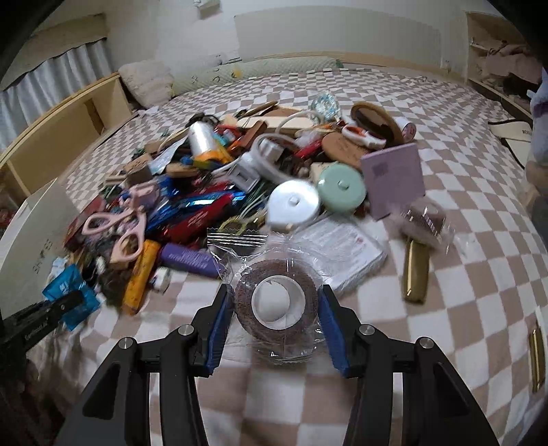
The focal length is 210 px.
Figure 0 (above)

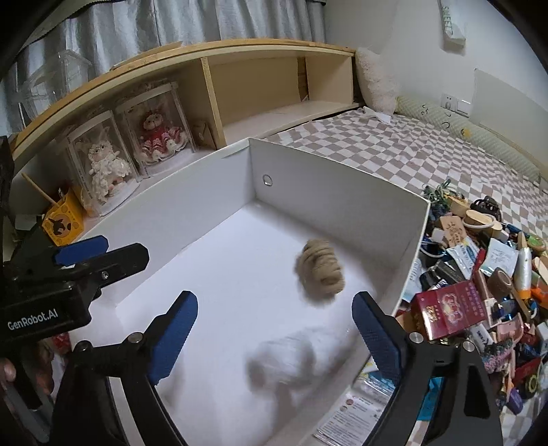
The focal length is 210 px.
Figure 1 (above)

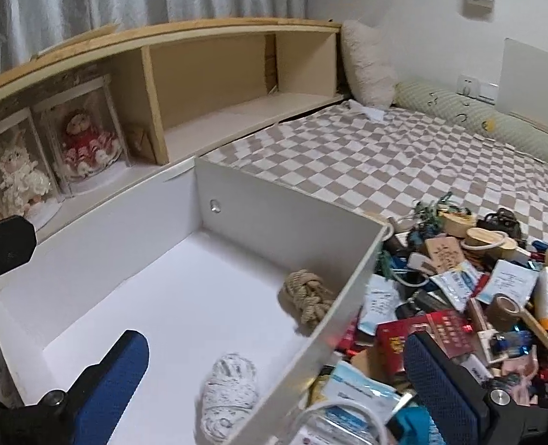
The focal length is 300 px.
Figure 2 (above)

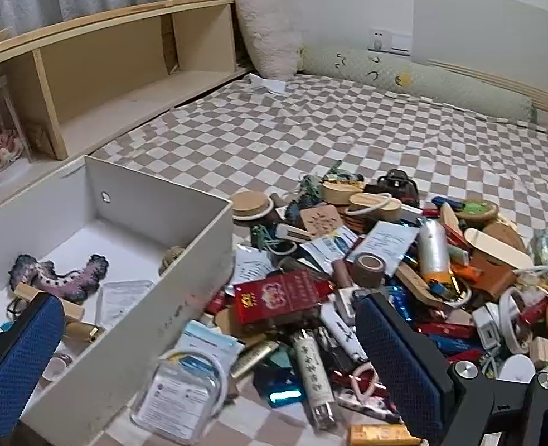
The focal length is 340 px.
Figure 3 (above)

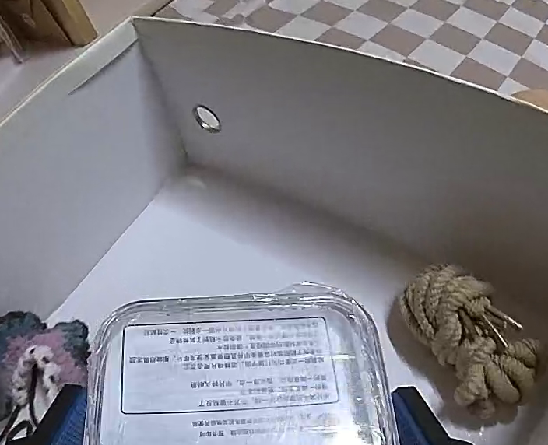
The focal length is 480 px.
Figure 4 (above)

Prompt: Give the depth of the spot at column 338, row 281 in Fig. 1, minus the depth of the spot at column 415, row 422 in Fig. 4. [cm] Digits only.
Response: 11.8

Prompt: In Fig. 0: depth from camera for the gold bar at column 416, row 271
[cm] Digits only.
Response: 14.7

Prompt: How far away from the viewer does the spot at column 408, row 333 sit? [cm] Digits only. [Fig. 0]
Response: 12.3

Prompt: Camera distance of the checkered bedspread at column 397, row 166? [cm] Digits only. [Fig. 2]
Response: 64.0

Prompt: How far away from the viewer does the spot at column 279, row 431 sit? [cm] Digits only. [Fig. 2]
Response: 20.3

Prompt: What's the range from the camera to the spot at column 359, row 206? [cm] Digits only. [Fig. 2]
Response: 52.1

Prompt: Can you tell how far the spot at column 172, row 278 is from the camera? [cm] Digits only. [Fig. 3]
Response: 30.1

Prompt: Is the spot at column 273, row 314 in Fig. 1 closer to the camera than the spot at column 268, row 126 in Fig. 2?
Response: yep

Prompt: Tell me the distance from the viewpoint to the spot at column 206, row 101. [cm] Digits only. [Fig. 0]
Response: 67.5

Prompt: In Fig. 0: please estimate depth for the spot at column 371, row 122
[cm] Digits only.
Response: 24.3

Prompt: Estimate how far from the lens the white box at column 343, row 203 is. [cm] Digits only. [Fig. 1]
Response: 24.9

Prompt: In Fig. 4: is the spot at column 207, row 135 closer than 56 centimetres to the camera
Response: yep

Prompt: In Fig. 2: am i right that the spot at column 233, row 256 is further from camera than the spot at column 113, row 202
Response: yep

